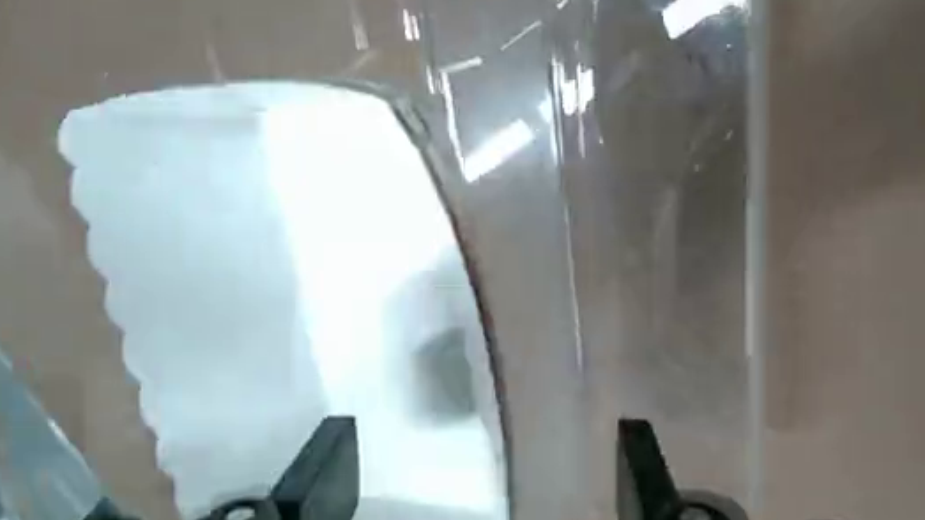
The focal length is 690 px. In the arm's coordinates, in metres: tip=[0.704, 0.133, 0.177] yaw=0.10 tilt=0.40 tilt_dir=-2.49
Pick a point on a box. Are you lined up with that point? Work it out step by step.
Box: at (259, 321)
Spot straight below the gripper: (643, 217)
Offset right in the image ≈ -0.090 m
Offset up in the image ≈ 0.002 m
Image right, in the arm's axes = (cos(yaw), sin(yaw)) = (cos(0.10), sin(0.10)) = (0.995, 0.100)
Image up, in the arm's axes = (-sin(yaw), cos(yaw)) = (-0.100, 0.995)
Move = offset right × image right + offset up × image up = -0.090 × (0.995, 0.100) + 0.002 × (-0.100, 0.995) = (-0.090, -0.007) m
Target = tip + move = (0.704, 0.133) + (-0.090, -0.007) = (0.614, 0.126) m
Length of the move = √((-0.090)² + (-0.007)²) = 0.090 m
Lined up (within 0.02 m)? 0.090 ≥ 0.02, so no
